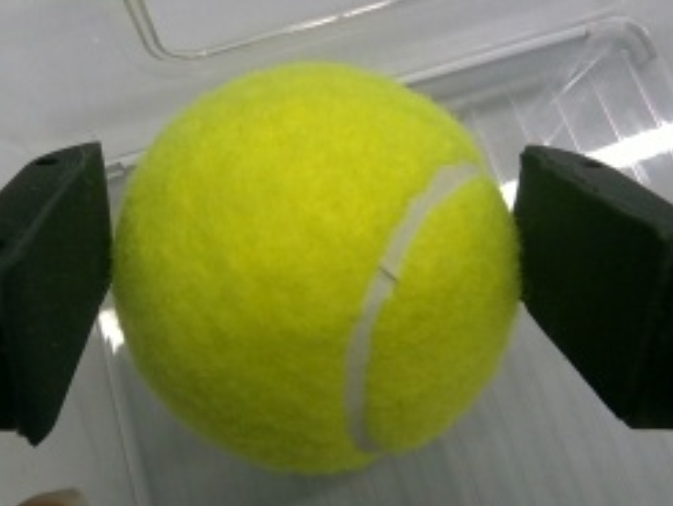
- Give the depth of the yellow tennis ball located at x=295, y=270 relative to the camera. (Unit: inches)
- About 3.1 inches.
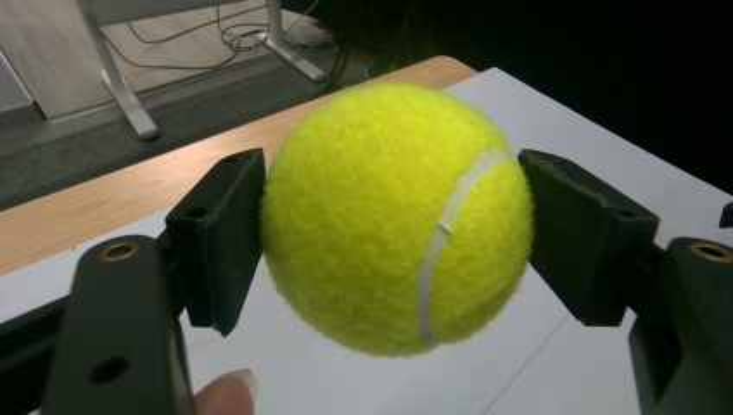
- Give the depth of the ball located at x=395, y=218 relative to the camera. (Unit: inches)
- About 3.0 inches.
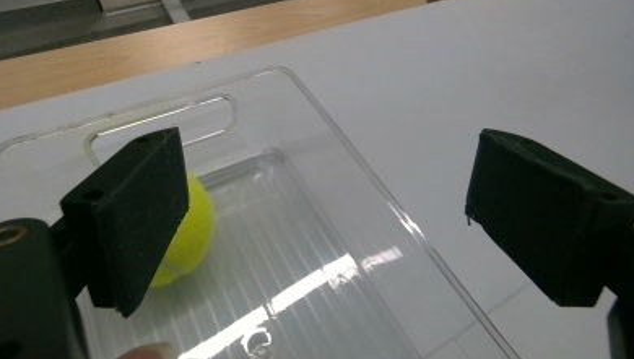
- Give the depth of pixel x=218, y=51 relative to the camera. (Unit: inches)
- About 14.6 inches.
